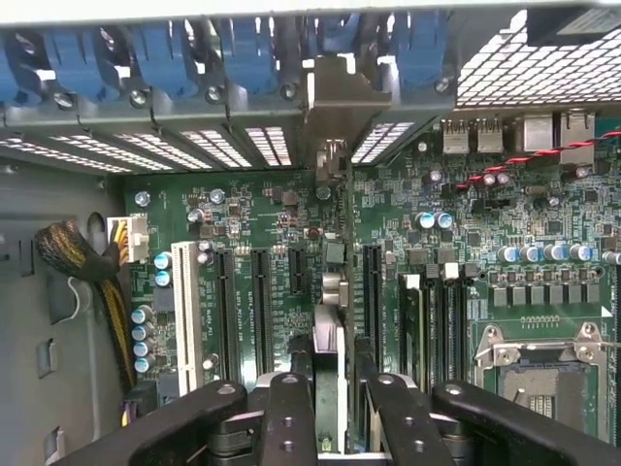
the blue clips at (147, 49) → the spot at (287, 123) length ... 4 cm
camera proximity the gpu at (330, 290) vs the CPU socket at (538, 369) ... the gpu
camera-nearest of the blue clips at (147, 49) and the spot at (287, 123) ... the blue clips at (147, 49)
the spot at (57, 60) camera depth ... 9 cm
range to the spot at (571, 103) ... 17 cm
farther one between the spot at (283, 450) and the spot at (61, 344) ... the spot at (61, 344)
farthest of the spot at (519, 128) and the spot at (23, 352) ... the spot at (519, 128)
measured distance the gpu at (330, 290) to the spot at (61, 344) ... 12 cm
